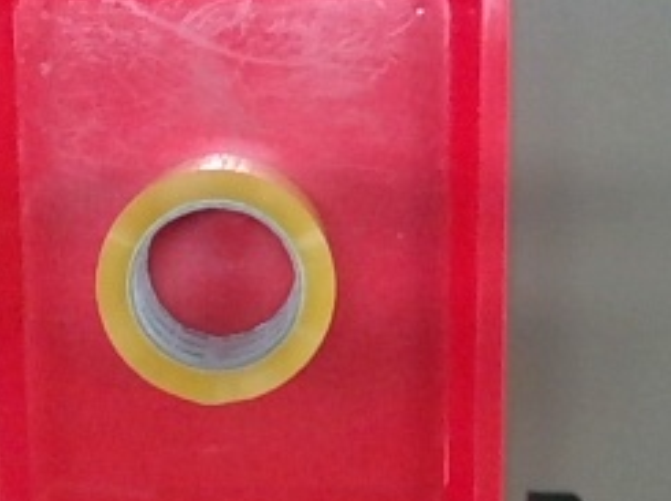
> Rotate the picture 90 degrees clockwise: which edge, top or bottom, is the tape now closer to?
top
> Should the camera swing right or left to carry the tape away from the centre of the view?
right
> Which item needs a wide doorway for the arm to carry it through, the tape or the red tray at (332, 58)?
the red tray
